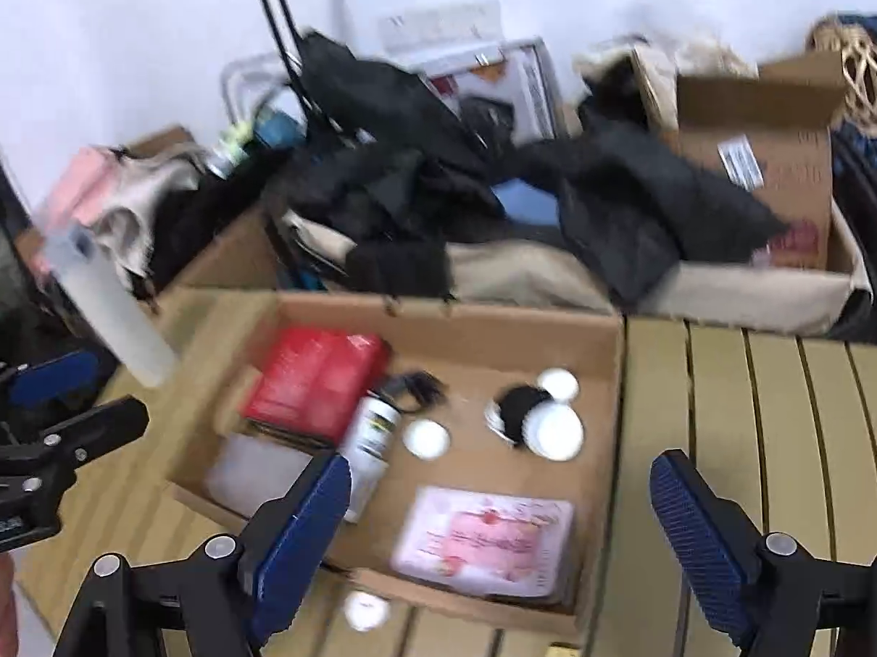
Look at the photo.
Given a maximum jaw aperture of 1 inch, is the white lid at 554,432 too wide to be grasped between the jaws?
[A] Yes
[B] No
A
What displacement of the white lid at 554,432, in camera-frame left/right, up/down and forward/back, would make it coincide with the cardboard box at 481,350?
[A] right 2.1 inches, up 2.2 inches, forward 2.4 inches
[B] left 2.1 inches, up 2.2 inches, forward 2.4 inches
[C] right 2.1 inches, down 2.2 inches, forward 2.4 inches
[D] left 2.1 inches, down 2.2 inches, forward 2.4 inches
B
